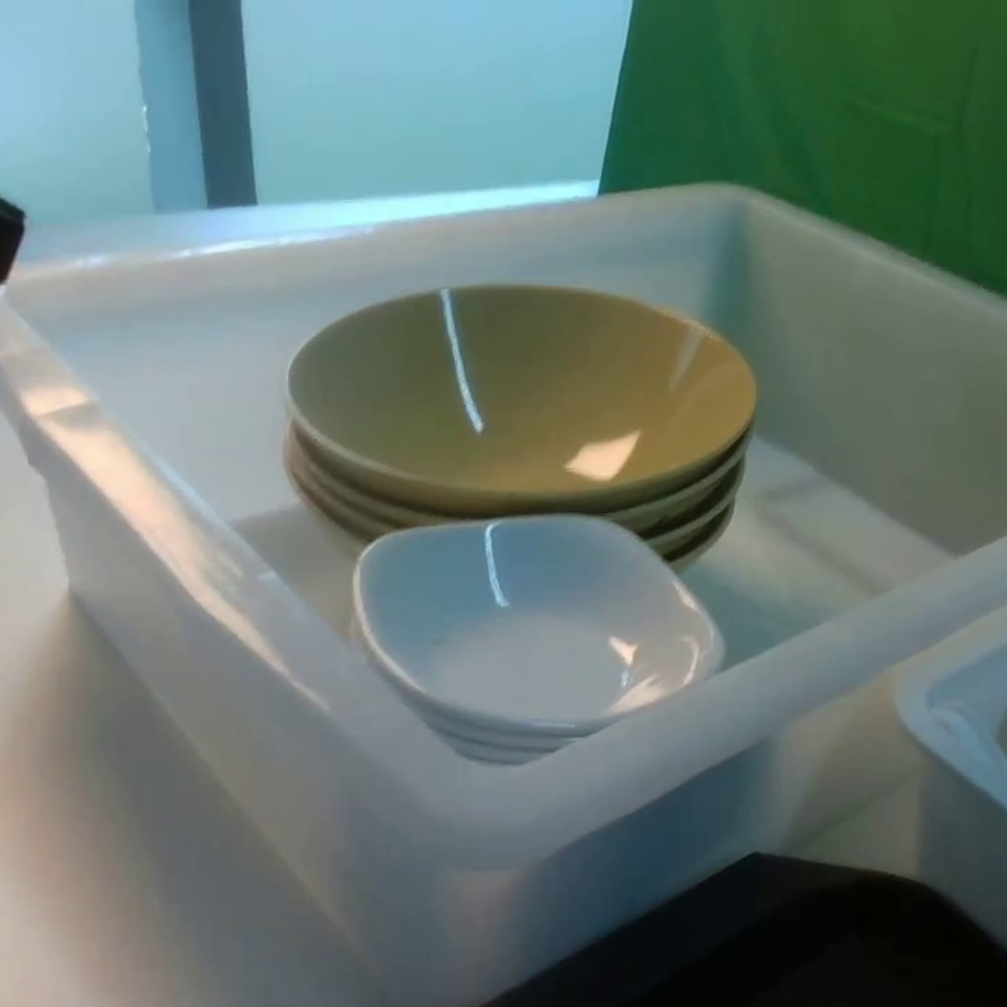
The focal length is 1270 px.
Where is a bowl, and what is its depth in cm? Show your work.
Position in the image: (498, 400)
Edge pixels: (288, 400), (755, 400)
Size in pixels = 755 - 288 = 467 px
Real size ≈ 22.6 cm
Depth = focal length * real size / size in pixels = 1270 * 22.6 / 467 = 61.5 cm
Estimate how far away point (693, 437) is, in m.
0.615
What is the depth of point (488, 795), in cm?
34.3
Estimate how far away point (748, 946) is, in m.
0.470
